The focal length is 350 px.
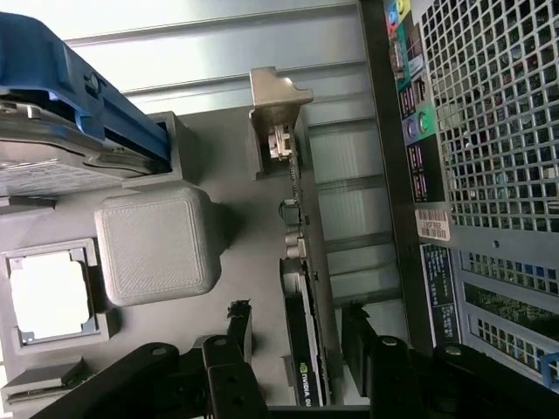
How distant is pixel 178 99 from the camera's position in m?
0.233

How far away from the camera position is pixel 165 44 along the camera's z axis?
232mm

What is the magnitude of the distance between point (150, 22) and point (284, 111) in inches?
6.71

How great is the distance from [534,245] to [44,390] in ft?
0.855

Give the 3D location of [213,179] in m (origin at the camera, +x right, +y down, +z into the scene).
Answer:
(-0.043, -0.023, 0.228)

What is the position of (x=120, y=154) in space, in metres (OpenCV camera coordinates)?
(-0.064, -0.024, 0.138)

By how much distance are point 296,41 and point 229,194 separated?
0.375 feet

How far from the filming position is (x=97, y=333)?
21.2 centimetres

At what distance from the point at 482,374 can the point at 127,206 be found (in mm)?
99

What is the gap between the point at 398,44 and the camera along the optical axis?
8.11 inches

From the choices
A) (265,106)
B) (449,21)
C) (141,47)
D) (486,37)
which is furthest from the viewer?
(141,47)

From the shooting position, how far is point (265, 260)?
23.0cm

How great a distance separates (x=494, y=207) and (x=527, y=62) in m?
0.060

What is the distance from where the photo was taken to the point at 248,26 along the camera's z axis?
9.17 inches

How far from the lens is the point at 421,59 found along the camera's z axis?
7.32 inches

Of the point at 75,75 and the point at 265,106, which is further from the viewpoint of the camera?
the point at 265,106

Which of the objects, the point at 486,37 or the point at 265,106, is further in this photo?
the point at 486,37

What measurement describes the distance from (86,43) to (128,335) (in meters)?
0.198

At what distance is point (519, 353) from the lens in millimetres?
171

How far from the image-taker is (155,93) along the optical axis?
232mm

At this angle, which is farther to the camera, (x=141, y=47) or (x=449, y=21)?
(x=141, y=47)

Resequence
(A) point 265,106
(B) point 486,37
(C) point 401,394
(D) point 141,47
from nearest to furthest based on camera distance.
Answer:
(C) point 401,394 → (A) point 265,106 → (B) point 486,37 → (D) point 141,47

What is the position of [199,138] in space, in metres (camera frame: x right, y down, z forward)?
(-0.052, -0.050, 0.228)
